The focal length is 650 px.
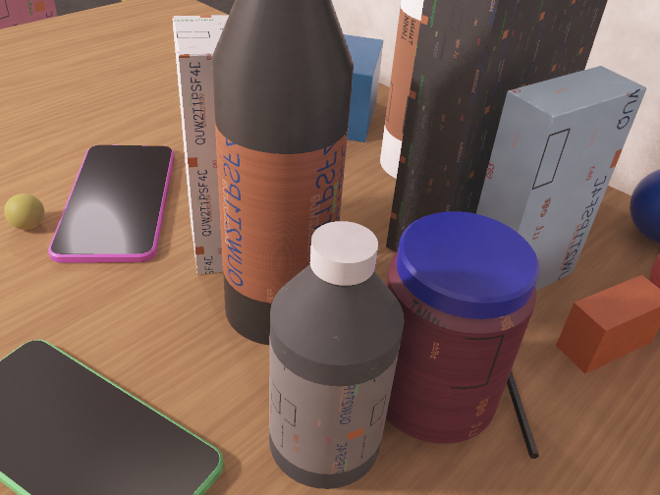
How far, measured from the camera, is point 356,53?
648 millimetres

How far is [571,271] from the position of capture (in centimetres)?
51.4

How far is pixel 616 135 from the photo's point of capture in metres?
0.428

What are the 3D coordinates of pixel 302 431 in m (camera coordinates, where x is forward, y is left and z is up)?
(0.330, 0.014, -0.094)

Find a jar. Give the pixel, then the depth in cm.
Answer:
[458, 322], 32.1 cm

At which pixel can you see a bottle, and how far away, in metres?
[332, 360], 0.293 metres

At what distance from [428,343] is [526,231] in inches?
5.67

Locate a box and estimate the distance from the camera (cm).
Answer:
(558,161), 40.5 cm

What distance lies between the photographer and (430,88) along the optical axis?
16.85 inches

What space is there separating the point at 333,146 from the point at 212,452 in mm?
183

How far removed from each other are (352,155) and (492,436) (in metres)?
0.328

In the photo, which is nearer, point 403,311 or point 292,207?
point 403,311

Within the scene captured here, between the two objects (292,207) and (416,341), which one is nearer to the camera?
(416,341)

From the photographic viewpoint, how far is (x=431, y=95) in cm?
43.0

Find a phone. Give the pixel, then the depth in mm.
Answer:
(71, 431), 368 mm

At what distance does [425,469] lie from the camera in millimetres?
372

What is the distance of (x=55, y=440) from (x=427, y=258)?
0.229m

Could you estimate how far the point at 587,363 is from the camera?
1.412 ft

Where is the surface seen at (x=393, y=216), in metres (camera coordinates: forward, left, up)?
(0.505, -0.050, 0.024)

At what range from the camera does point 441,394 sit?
0.351 metres
